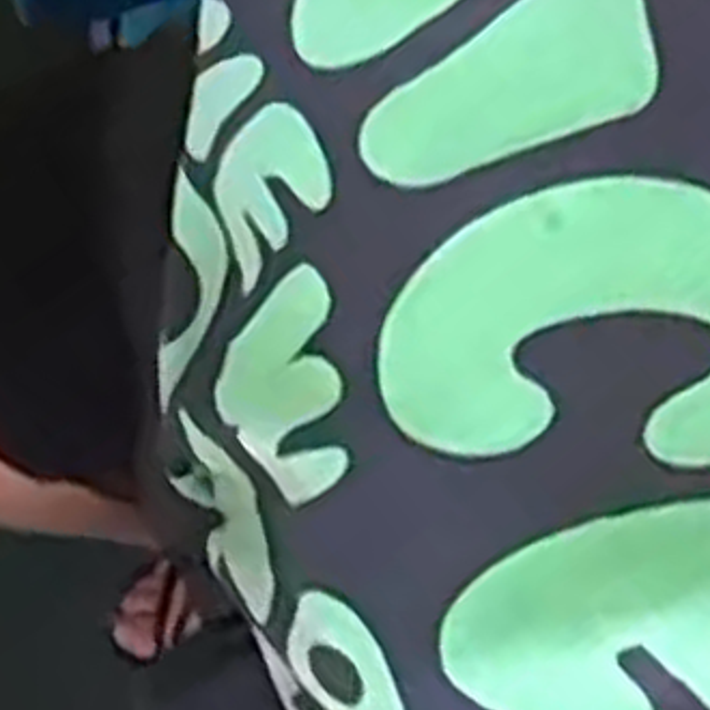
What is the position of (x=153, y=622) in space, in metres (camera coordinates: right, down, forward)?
(-0.127, 0.167, 0.892)

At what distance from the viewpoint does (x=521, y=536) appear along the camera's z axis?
9.69 inches

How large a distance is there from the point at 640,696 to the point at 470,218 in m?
0.087

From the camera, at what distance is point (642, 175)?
9.06 inches

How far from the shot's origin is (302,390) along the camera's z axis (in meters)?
0.297

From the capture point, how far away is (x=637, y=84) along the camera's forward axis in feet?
0.761

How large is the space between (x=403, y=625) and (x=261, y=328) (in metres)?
0.082

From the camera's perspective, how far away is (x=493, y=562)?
249mm

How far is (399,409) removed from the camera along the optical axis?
26.9 cm

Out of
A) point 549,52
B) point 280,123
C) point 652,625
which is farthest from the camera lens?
point 280,123

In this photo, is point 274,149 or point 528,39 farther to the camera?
point 274,149

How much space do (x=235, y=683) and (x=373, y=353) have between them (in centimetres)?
20.4

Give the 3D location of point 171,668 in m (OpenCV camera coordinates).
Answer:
(-0.059, 0.099, 0.456)

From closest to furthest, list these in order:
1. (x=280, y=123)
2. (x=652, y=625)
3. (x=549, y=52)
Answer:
(x=652, y=625) < (x=549, y=52) < (x=280, y=123)

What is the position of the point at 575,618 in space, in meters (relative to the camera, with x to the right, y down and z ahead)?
(0.034, 0.041, 0.228)

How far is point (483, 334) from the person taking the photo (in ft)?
0.844

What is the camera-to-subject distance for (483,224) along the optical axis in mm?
259

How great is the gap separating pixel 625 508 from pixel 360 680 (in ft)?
0.235

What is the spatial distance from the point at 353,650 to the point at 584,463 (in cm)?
6.5

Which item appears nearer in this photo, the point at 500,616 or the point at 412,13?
the point at 500,616

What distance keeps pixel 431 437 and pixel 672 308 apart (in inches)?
2.15

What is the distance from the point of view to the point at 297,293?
0.301m

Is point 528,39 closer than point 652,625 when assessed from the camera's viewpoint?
No
